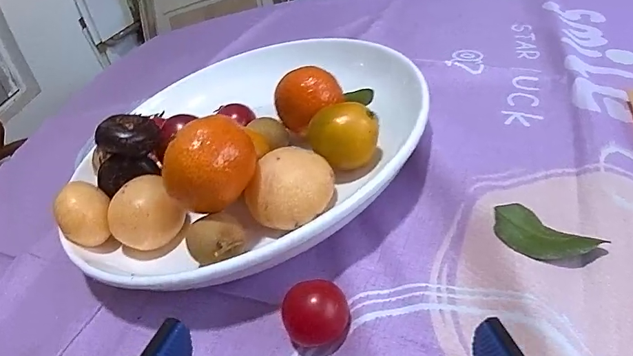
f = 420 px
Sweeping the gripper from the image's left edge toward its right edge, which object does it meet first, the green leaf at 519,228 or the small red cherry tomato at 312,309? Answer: The small red cherry tomato
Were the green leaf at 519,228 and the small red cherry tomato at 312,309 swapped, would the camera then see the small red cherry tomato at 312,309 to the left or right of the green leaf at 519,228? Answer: Right
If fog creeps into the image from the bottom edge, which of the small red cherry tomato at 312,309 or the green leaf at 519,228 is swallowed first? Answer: The small red cherry tomato
